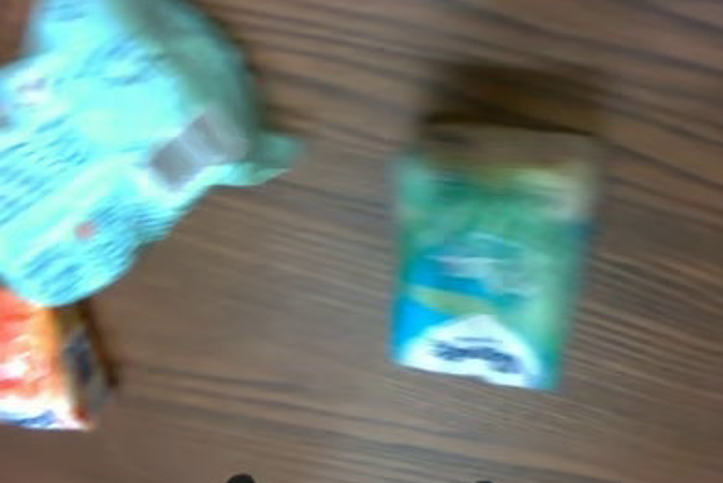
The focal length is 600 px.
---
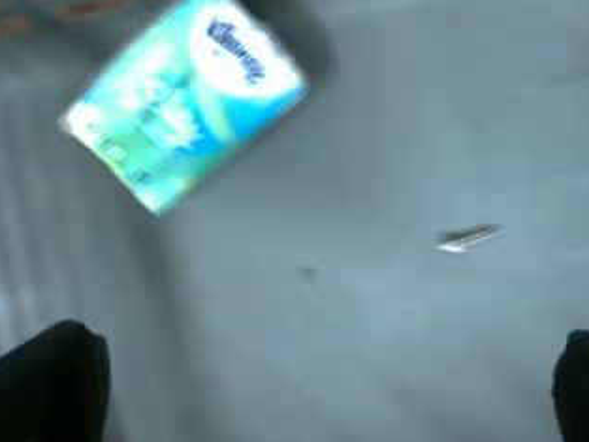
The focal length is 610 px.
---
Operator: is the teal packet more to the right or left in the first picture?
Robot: right
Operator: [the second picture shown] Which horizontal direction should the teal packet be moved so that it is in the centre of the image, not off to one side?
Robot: right
